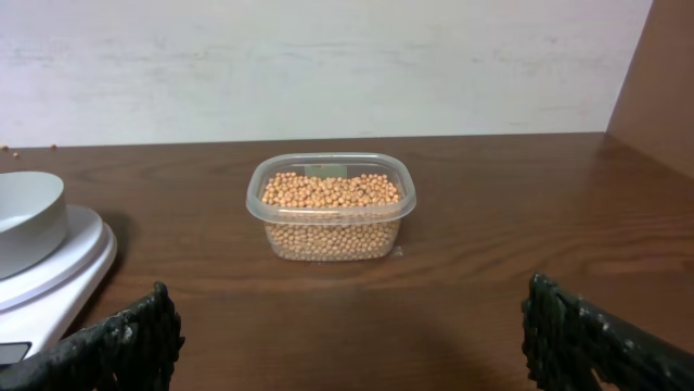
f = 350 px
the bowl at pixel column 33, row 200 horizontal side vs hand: Left
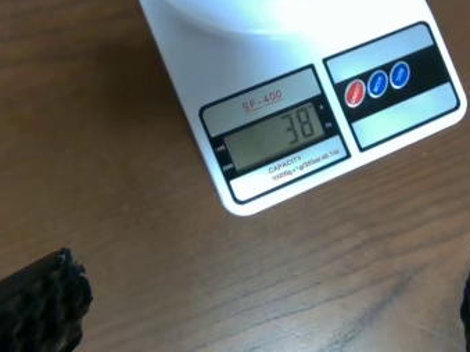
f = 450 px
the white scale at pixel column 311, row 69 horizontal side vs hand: Right
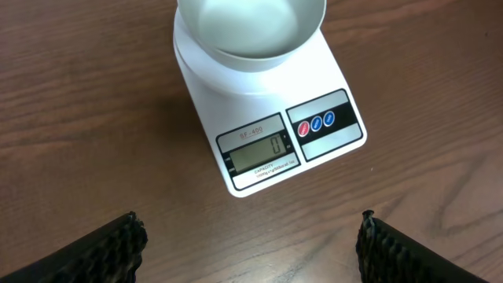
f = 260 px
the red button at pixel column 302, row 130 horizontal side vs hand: Right
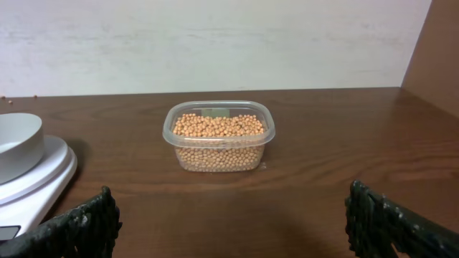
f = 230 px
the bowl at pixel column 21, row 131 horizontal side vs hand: Left
